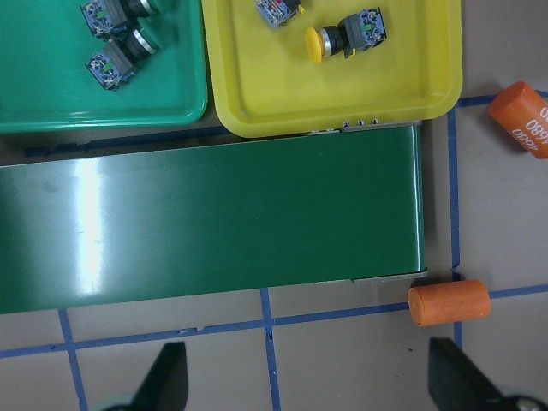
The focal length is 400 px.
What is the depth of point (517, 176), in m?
0.473
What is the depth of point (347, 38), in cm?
41.0
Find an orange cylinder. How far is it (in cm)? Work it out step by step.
Location: (443, 303)
Edge pixels: (447, 282), (452, 322)
Size in pixels = sqrt((452 - 447)^2 + (322 - 282)^2) = 40 px
True size ≈ 4.6 cm
Distance from the camera = focal length * true size / size in pixels = 400 * 4.6 / 40 = 46.0 cm
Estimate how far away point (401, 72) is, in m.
0.445
